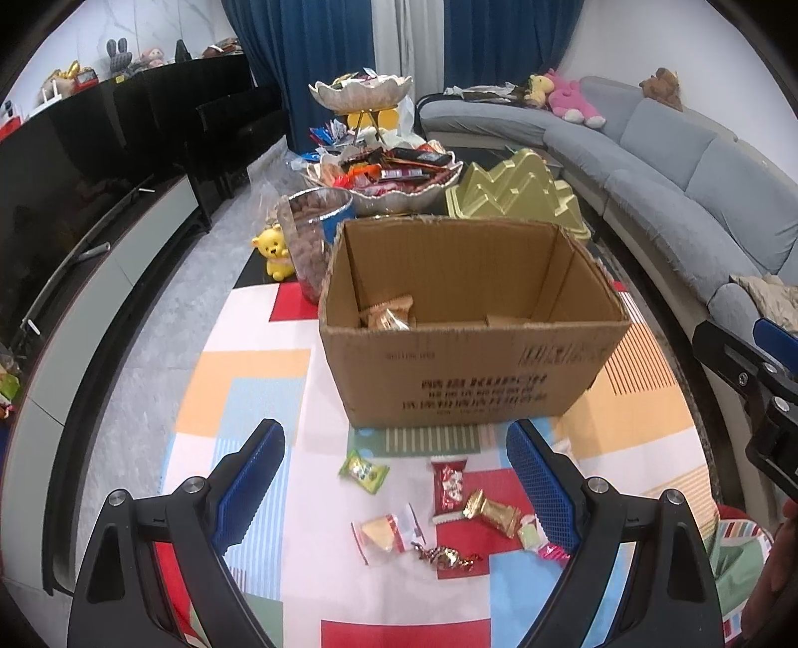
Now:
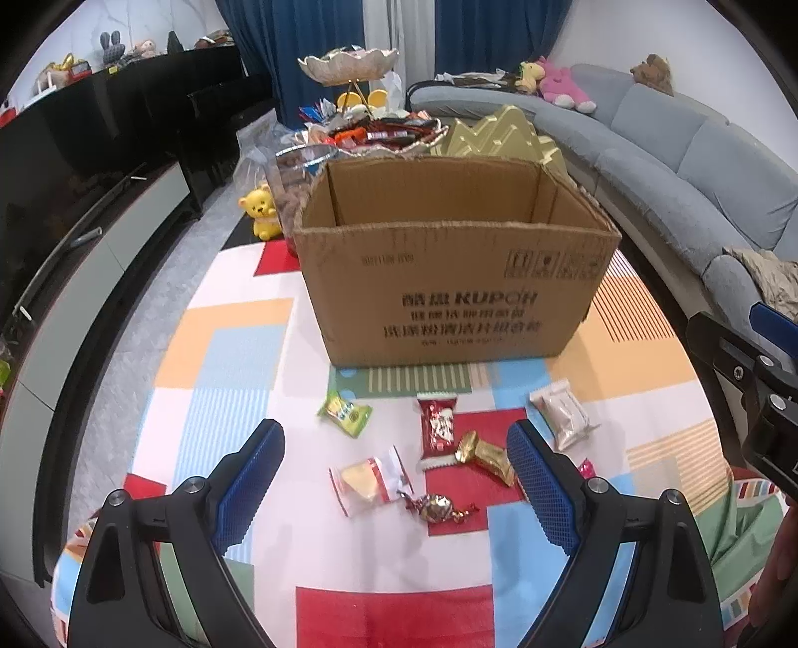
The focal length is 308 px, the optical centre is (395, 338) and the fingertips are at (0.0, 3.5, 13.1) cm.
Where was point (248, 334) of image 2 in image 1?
[267, 386]
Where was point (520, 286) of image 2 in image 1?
[532, 371]
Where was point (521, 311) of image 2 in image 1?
[531, 388]
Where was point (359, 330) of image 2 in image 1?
[379, 403]
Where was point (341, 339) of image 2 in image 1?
[361, 409]
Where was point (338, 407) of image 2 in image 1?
[358, 468]
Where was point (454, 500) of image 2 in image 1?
[461, 550]
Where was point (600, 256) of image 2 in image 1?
[610, 343]
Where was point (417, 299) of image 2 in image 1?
[435, 384]
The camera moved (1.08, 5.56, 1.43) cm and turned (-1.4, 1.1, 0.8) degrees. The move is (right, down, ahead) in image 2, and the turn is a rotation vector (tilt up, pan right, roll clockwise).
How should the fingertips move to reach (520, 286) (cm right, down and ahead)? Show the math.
Match in image 1: (532, 371)
Lens distortion: too large to triangulate
Depth: about 20.5 cm
Right of the camera: about 8.9 cm
Down from the camera: about -3.8 cm
Offset = (right, down, depth) - fingertips = (8.9, -3.8, 20.5) - (0.0, 3.5, 13.1) = (8.9, -7.3, 7.4) cm
Between the fingers? no
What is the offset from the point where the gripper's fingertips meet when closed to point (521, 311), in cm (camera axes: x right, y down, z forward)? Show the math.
Match in image 1: (531, 388)
Lens distortion: too large to triangulate
Depth: about 22.7 cm
Right of the camera: about 10.0 cm
Down from the camera: about -2.2 cm
Offset = (right, down, depth) - fingertips = (10.0, -2.2, 22.7) - (0.0, 3.5, 13.1) = (10.0, -5.7, 9.6) cm
Between the fingers? no
